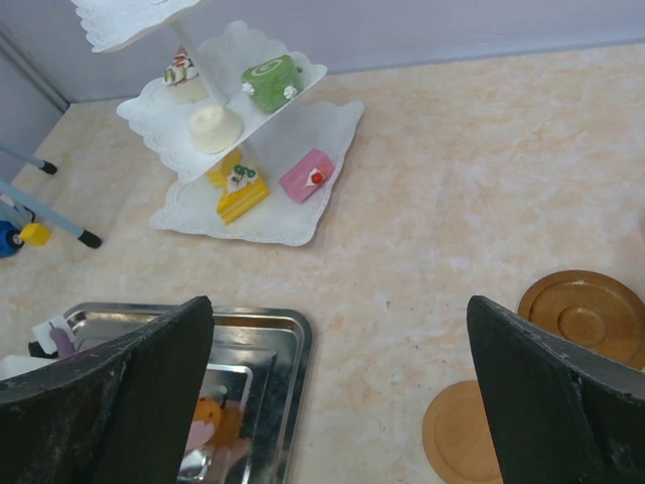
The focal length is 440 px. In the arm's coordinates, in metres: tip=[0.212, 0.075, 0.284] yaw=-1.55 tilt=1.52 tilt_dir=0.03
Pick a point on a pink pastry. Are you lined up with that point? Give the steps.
Pink pastry: pixel (310, 173)
Where the gripper would land if lowered straight down: (429, 461)
Error right in the image ≈ -0.105 m
Error up in the image ≈ 0.322 m
Image right, in the arm's axes = (cos(yaw), sin(yaw)) = (cos(-1.55), sin(-1.55)) = (0.021, -1.000)
Image up, in the arm's axes = (-sin(yaw), cos(yaw)) = (1.000, 0.021)
Move = error right × image right + error up × image up = -0.105 × (0.021, -1.000) + 0.322 × (1.000, 0.021) = (0.320, 0.112) m
Target = tip + move = (0.212, 0.075) + (0.320, 0.112) = (0.532, 0.187) m
Distance to move = √(0.320² + 0.112²) = 0.339 m
Lined up (within 0.02 m)? 0.339 ≥ 0.02, so no
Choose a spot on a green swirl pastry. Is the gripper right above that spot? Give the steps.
Green swirl pastry: pixel (271, 86)
Where the gripper would land if lowered straight down: (429, 461)
Error right in the image ≈ -0.104 m
Error up in the image ≈ 0.320 m
Image right, in the arm's axes = (cos(yaw), sin(yaw)) = (cos(-1.55), sin(-1.55)) = (0.021, -1.000)
Image up, in the arm's axes = (-sin(yaw), cos(yaw)) = (1.000, 0.021)
Move = error right × image right + error up × image up = -0.104 × (0.021, -1.000) + 0.320 × (1.000, 0.021) = (0.318, 0.111) m
Target = tip + move = (0.212, 0.075) + (0.318, 0.111) = (0.530, 0.186) m
Distance to move = √(0.318² + 0.111²) = 0.337 m
Lined up (within 0.02 m)? 0.337 ≥ 0.02, so no
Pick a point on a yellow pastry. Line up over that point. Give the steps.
Yellow pastry: pixel (245, 192)
Where the gripper would land if lowered straight down: (429, 461)
Error right in the image ≈ -0.195 m
Error up in the image ≈ 0.317 m
Image right, in the arm's axes = (cos(yaw), sin(yaw)) = (cos(-1.55), sin(-1.55)) = (0.021, -1.000)
Image up, in the arm's axes = (-sin(yaw), cos(yaw)) = (1.000, 0.021)
Move = error right × image right + error up × image up = -0.195 × (0.021, -1.000) + 0.317 × (1.000, 0.021) = (0.313, 0.202) m
Target = tip + move = (0.212, 0.075) + (0.313, 0.202) = (0.525, 0.277) m
Distance to move = √(0.313² + 0.202²) = 0.373 m
Lined up before the move (within 0.02 m)? 0.373 ≥ 0.02, so no
